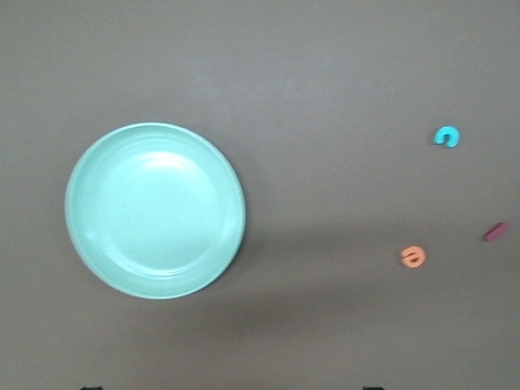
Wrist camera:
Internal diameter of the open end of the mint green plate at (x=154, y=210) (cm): 18.8 cm
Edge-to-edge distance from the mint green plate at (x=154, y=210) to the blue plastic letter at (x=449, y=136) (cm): 22.2 cm
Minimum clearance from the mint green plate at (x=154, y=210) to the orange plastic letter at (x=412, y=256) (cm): 18.7 cm
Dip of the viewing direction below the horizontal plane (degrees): 85 deg
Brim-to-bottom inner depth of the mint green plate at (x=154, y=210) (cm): 2.1 cm
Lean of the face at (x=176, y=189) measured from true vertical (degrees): 90 deg
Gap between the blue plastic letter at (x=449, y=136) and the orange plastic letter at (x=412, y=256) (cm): 11.8 cm
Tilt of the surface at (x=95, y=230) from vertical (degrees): 61 deg
